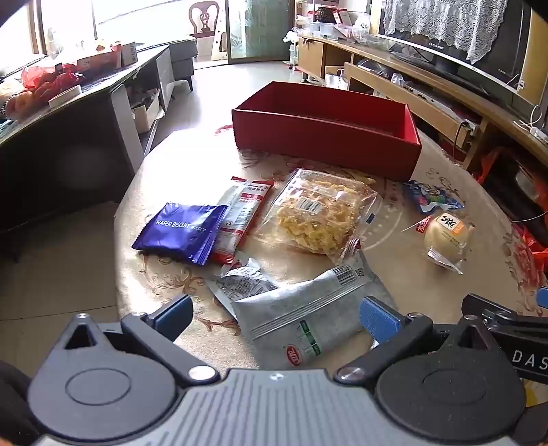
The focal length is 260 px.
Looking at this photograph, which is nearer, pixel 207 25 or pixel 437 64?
pixel 437 64

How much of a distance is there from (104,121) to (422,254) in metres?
0.613

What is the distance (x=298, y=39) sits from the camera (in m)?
1.515

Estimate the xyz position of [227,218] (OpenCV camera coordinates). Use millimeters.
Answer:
(-55, -23, 283)

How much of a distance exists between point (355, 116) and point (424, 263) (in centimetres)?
33.5

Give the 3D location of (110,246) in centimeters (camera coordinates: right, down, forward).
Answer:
(-45.7, 2.1, 59.1)

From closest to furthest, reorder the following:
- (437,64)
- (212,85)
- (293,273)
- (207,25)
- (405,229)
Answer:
(293,273) → (405,229) → (437,64) → (212,85) → (207,25)

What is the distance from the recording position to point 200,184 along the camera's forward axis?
1.108 feet

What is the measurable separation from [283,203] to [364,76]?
0.871 m

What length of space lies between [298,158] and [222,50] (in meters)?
2.973

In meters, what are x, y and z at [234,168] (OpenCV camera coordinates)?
(-0.063, -0.103, 0.361)

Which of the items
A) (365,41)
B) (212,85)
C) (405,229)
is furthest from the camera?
(212,85)

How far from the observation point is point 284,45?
7.547 ft

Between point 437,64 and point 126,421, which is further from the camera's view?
point 437,64

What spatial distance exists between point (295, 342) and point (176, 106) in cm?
156.3

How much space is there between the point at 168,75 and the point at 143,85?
1.267ft

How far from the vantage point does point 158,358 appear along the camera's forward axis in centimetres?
6.4

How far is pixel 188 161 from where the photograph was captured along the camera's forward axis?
1.237 ft

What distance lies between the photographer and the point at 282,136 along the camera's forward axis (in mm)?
358

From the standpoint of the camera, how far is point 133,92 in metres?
0.791

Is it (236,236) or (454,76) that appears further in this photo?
(454,76)

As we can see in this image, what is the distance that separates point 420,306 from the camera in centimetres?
22.6

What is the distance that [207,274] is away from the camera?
0.809 ft
